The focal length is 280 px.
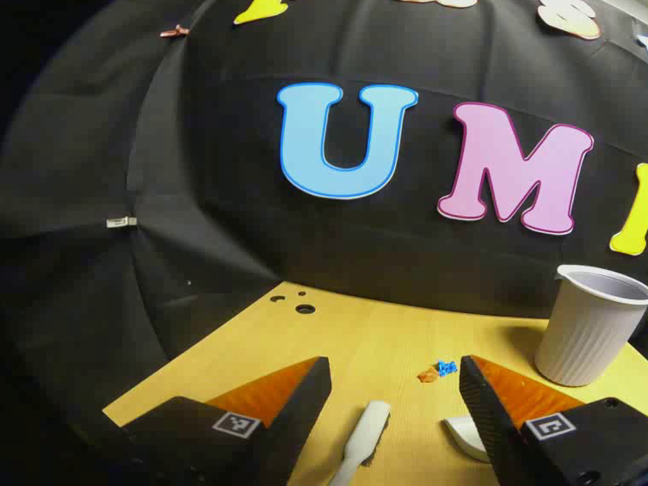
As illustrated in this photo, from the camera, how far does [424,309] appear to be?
742 mm

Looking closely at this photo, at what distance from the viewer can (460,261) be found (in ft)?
2.077

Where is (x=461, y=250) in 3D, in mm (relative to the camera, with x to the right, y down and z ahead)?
(340, 24, 623)

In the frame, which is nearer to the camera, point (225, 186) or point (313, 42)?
point (313, 42)

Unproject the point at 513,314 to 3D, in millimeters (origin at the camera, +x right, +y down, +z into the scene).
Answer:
(517, 240, 616)

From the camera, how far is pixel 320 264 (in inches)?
31.42

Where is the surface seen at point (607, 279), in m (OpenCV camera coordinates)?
(0.619, 0.106, 0.365)

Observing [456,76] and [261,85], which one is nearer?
[456,76]

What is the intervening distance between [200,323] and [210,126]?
695mm

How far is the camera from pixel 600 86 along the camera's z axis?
0.951 ft

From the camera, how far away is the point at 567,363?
0.321 m

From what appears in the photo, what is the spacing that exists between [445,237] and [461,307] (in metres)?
0.246

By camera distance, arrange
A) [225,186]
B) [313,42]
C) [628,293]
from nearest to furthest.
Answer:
[628,293] < [313,42] < [225,186]

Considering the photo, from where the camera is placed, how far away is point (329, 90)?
0.583m

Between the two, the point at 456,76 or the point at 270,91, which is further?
the point at 270,91

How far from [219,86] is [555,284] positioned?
46.47 inches

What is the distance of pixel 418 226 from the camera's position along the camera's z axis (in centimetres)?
64.3

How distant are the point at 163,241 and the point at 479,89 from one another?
97.5cm

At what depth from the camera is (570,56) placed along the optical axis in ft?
1.013

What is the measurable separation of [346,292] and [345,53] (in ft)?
2.465

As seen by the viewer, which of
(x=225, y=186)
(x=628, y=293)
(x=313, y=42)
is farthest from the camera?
(x=225, y=186)

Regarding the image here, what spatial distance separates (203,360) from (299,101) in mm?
714

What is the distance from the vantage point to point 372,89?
1.795ft
